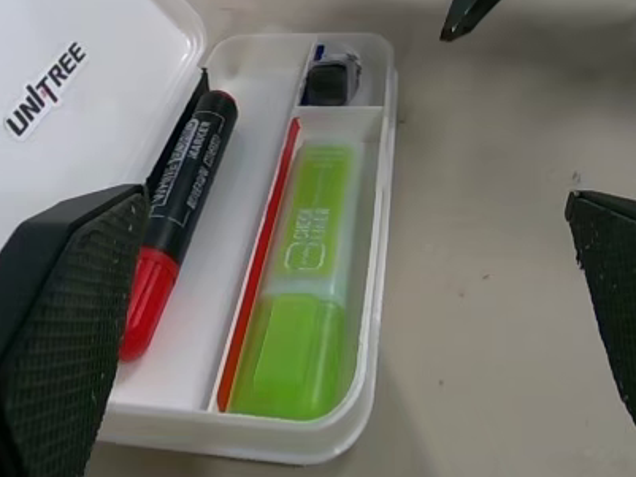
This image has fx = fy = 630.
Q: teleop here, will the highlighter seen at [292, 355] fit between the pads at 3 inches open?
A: Yep.
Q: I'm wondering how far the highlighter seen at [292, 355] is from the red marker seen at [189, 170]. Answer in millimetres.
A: 84 millimetres.
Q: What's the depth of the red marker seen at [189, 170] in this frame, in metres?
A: 0.227 metres.
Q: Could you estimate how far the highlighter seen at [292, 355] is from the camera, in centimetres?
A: 17.3 centimetres.
